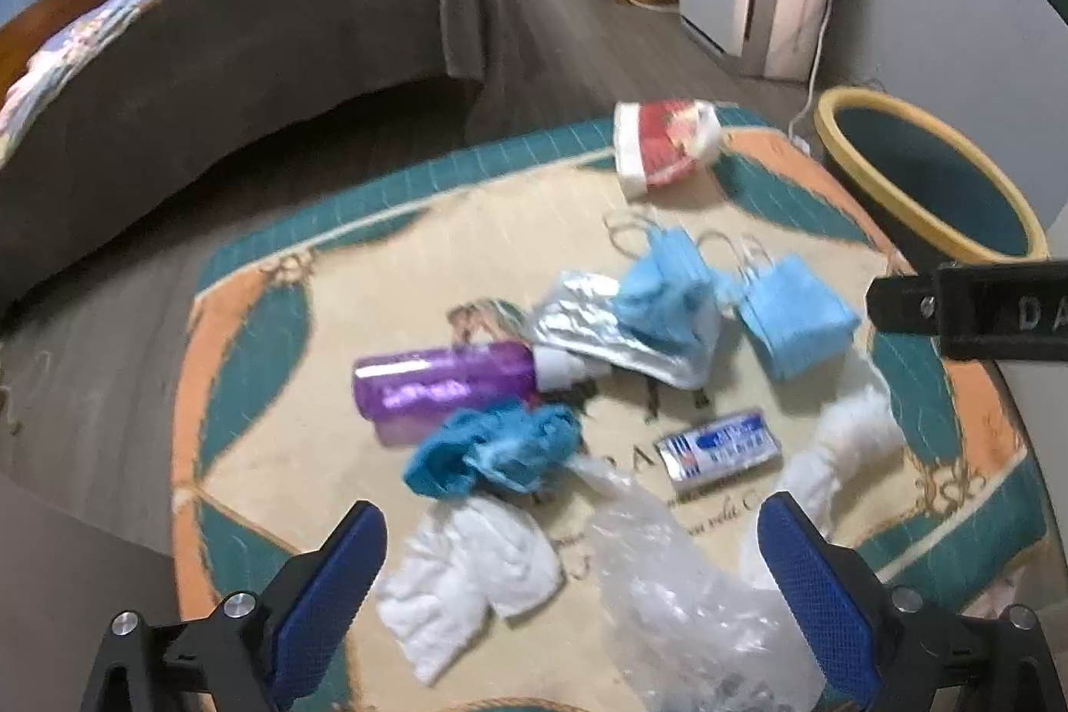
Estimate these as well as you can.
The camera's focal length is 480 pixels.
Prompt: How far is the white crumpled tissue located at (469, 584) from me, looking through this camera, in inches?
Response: 7.1 inches

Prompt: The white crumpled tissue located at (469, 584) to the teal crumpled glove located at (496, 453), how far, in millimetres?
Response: 58 millimetres

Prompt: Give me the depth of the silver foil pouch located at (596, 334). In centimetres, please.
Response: 23.3 centimetres

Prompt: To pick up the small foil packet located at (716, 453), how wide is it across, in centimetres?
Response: 2.8 centimetres

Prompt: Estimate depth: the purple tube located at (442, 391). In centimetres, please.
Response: 21.6 centimetres

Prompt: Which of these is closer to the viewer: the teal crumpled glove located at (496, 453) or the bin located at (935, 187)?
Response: the teal crumpled glove

